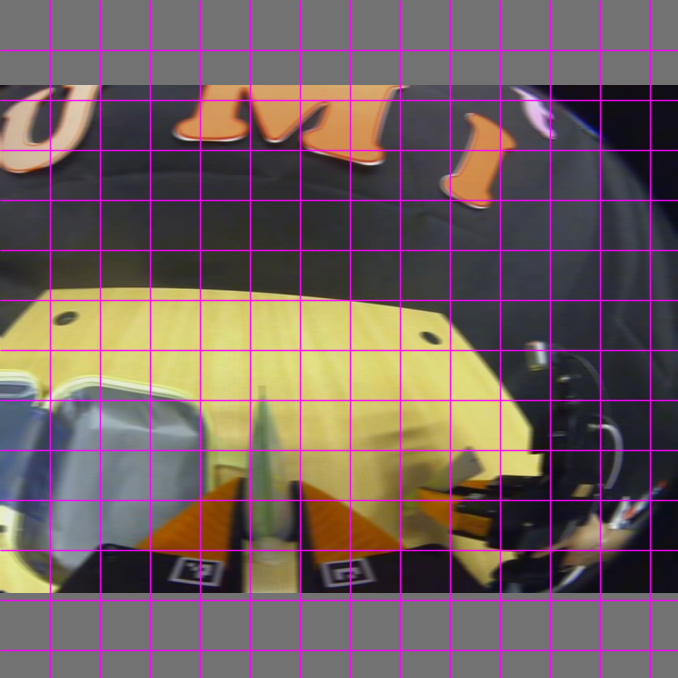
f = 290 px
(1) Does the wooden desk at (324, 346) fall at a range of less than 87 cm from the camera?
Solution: yes
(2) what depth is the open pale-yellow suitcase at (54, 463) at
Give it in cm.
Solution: 18.3
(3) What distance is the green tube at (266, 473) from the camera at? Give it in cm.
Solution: 9.8
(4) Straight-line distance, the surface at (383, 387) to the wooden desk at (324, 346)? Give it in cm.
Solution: 15.0
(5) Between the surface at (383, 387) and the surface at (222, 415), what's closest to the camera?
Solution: surface at (222, 415)
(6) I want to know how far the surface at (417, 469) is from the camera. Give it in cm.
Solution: 38.6
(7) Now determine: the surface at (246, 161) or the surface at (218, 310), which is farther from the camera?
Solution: surface at (218, 310)
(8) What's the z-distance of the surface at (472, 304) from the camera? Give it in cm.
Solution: 83.8
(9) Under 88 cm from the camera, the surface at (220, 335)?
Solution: yes
